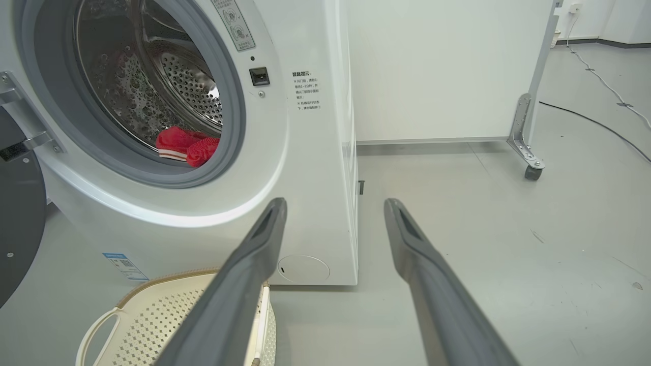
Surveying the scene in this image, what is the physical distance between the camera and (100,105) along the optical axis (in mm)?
435

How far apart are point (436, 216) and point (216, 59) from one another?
0.63 meters

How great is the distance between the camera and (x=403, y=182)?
0.84 m

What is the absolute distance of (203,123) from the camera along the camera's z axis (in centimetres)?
73.0

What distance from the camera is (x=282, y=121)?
333 millimetres

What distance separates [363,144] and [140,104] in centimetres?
68.7

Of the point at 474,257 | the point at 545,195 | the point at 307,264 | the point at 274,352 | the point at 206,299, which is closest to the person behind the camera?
the point at 206,299

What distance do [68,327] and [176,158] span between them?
51.1 centimetres

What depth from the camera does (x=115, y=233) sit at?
1.589 feet

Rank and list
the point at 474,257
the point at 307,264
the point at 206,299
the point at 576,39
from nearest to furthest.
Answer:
1. the point at 206,299
2. the point at 307,264
3. the point at 474,257
4. the point at 576,39

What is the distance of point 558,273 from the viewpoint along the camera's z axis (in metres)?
0.51

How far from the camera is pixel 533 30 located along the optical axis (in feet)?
2.18

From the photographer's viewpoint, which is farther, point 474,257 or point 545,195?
point 545,195

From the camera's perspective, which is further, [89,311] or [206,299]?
[89,311]

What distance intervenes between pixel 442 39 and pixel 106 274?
116.1 cm

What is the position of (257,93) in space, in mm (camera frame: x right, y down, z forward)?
(-87, -137, 317)

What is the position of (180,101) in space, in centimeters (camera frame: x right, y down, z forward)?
(-41.3, -28.3, 70.4)

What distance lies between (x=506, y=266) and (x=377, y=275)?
28.6 cm

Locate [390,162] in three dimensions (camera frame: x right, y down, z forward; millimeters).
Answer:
(252, -148, 955)

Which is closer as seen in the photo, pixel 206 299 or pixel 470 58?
pixel 206 299

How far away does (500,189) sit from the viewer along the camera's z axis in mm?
745

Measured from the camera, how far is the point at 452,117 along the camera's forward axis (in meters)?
0.83

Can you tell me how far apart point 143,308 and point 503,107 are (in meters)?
1.09
